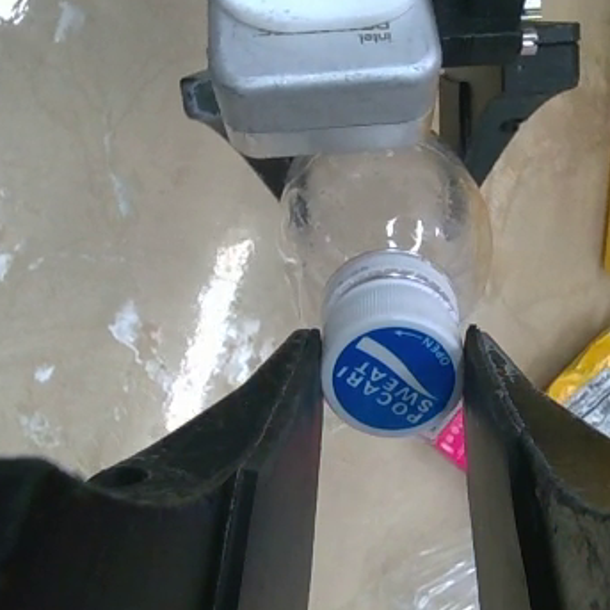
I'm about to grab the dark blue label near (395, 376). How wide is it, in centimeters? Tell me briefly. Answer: It's about 2.4 centimetres across.
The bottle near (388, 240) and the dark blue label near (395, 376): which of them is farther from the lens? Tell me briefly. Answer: the bottle
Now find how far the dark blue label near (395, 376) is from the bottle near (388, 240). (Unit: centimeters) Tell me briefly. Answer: Estimated: 3.5 centimetres.
